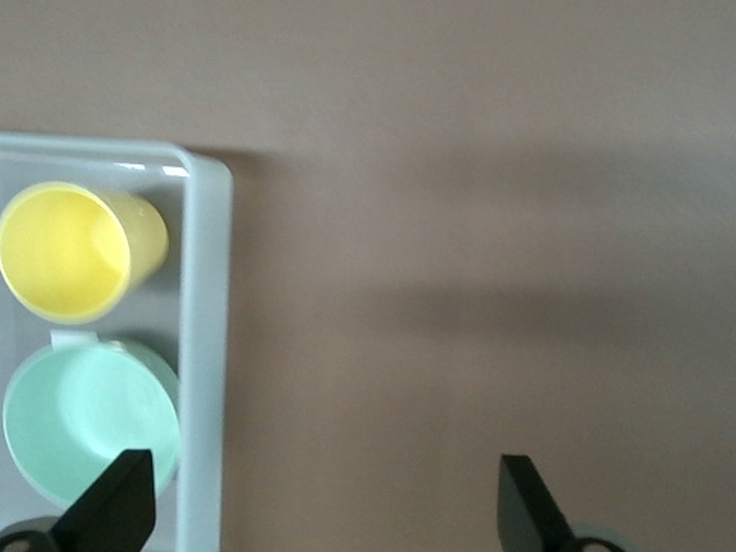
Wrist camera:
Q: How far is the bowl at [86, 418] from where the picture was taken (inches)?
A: 17.0
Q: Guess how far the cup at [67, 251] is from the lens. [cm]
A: 36.7
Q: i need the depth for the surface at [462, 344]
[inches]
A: 16.1
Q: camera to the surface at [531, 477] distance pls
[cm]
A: 13.6
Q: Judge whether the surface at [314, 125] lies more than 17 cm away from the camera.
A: yes
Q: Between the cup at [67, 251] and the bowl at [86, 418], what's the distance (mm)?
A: 138
